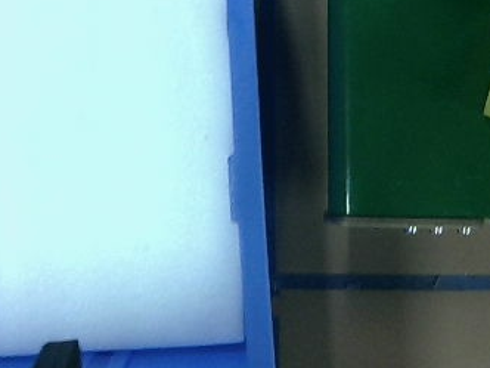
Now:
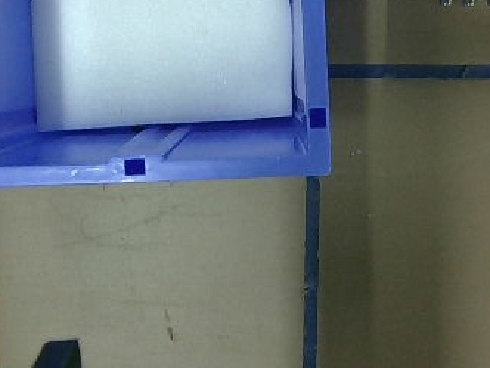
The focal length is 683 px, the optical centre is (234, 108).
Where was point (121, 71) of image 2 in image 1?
[50, 294]
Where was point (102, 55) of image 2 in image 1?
[29, 276]
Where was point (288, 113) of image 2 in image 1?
[240, 339]
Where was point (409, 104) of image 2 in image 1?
[375, 317]
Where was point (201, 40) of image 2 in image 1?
[140, 258]
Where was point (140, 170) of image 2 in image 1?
out of view
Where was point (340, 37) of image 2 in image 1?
[297, 243]
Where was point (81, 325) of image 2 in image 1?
out of view
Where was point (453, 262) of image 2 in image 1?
out of view
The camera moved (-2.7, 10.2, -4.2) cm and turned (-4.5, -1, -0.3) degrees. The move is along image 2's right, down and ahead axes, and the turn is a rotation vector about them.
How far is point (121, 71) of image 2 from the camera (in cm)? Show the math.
Same point in image 1: (50, 294)
Lens distortion: small
With the camera's turn undone = (50, 294) rotated by (4.5, 1, 0.3) degrees = (65, 236)
Parallax in y = 236 - 71 = 165 px
Pixels from centre = 236 - 108 = 128 px
Depth = (focal length * move down - pixels from centre * move ahead) / parallax = (683 * 10.2 - 128 * (-4.2)) / 165 = (6966.6 - (-537.6)) / 165 = 7504.2 / 165 = 45.5 cm
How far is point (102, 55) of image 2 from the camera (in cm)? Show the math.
Same point in image 1: (29, 276)
Lens distortion: small
With the camera's turn undone = (29, 276) rotated by (4.5, 1, 0.3) degrees = (44, 218)
Parallax in y = 218 - 55 = 163 px
Pixels from centre = 218 - 108 = 110 px
Depth = (focal length * move down - pixels from centre * move ahead) / parallax = (683 * 10.2 - 110 * (-4.2)) / 163 = (6966.6 - (-462)) / 163 = 7428.6 / 163 = 45.6 cm
